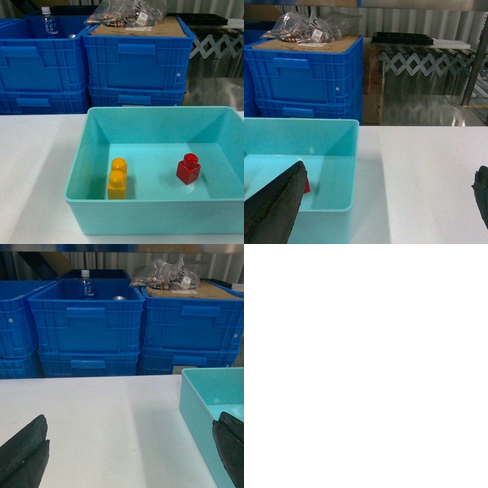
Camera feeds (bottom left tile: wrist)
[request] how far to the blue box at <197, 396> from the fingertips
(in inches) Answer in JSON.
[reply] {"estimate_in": 11.6}
